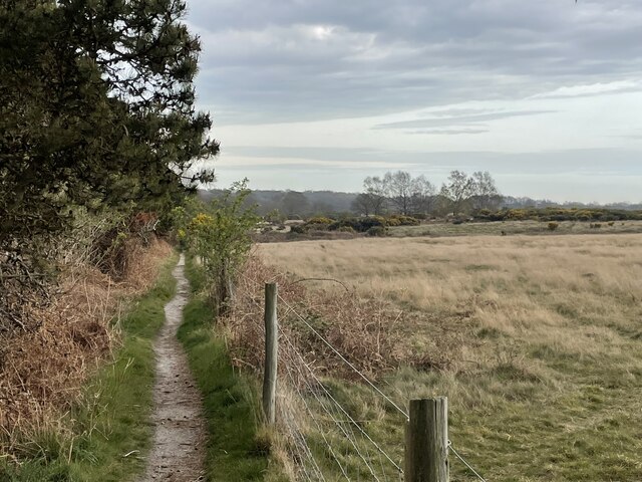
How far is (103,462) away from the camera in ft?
18.9

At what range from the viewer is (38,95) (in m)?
5.14

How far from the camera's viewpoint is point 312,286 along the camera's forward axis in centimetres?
1727

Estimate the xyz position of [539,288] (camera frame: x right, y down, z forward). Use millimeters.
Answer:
(6934, 1514, 18234)

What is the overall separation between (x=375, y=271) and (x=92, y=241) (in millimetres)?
13770

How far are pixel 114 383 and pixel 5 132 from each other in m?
3.97

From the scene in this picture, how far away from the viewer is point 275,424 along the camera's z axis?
5.98 meters

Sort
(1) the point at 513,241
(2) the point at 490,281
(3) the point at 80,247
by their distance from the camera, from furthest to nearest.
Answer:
(1) the point at 513,241, (2) the point at 490,281, (3) the point at 80,247

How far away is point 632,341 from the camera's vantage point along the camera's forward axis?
11281 mm

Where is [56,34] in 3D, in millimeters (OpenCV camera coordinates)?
(-2246, -1751, 4875)

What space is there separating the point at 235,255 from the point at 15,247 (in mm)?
5974

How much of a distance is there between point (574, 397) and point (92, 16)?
7.81 m

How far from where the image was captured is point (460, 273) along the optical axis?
22344 millimetres

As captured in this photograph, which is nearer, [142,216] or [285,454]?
[285,454]

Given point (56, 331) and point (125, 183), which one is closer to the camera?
point (125, 183)

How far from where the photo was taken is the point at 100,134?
4961 mm

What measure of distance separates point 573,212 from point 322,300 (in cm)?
6423

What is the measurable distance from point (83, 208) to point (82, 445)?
2.81m

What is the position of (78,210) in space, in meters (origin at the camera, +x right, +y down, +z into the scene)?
(-3.01, -0.38, 7.13)

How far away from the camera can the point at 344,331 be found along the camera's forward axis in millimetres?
9664

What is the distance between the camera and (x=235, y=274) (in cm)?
1229

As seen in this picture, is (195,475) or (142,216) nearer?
(195,475)

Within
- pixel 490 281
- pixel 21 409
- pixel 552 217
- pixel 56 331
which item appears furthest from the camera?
pixel 552 217
